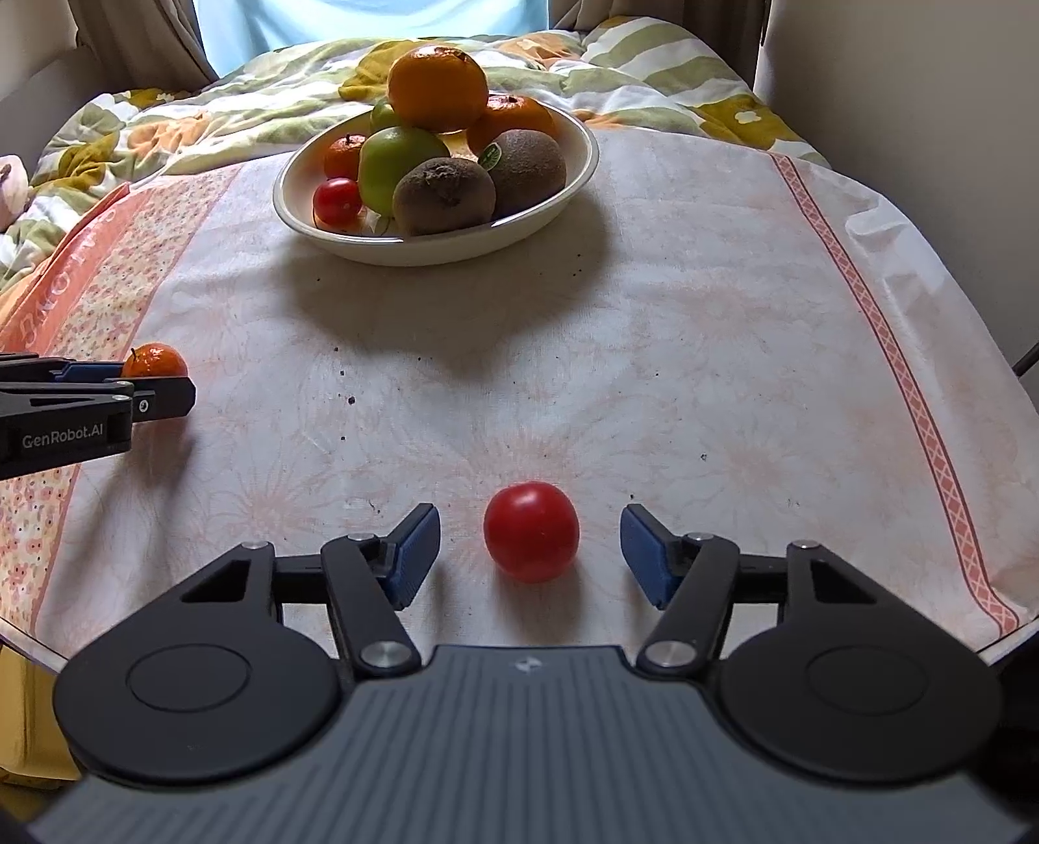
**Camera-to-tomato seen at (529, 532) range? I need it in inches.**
5.8 in, roughly.

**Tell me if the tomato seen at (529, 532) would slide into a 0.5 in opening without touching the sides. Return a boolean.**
False

